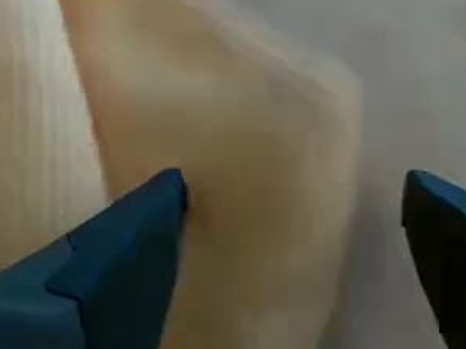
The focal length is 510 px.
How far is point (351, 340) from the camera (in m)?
0.115
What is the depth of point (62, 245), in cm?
7.1
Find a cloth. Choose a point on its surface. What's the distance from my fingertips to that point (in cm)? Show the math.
Where the fingertips would meet: at (311, 201), depth: about 10.9 cm
Cloth: at (225, 105), depth: about 12.0 cm
Forward = object depth - fingertip depth = 12.0 - 10.9 = 1.1 cm
Right of the fingertips: about -1.9 cm
Down from the fingertips: about -2.1 cm
Distance = sqrt(forward^2 + right^2 + down^2) = sqrt(1.1^2 + (-1.9)^2 + (-2.1)^2) = 3.0 cm
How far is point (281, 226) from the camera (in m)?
0.116
